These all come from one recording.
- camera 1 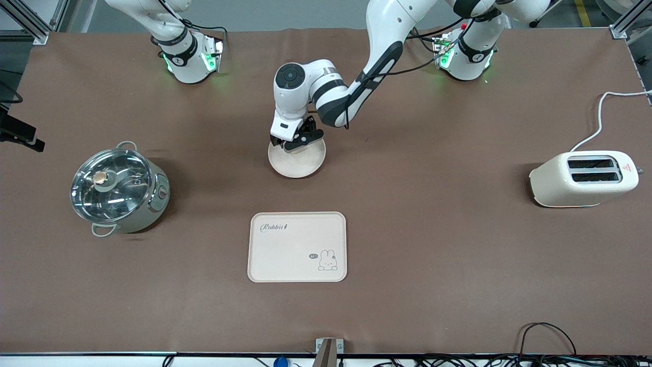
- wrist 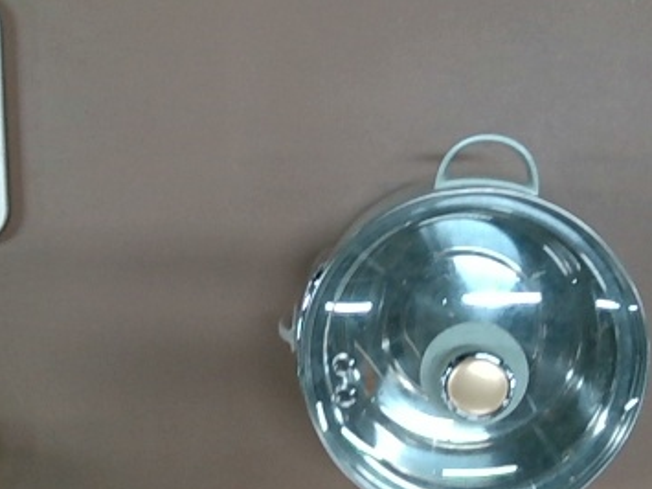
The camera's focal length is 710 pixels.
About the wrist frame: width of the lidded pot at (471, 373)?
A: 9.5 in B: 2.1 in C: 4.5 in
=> A
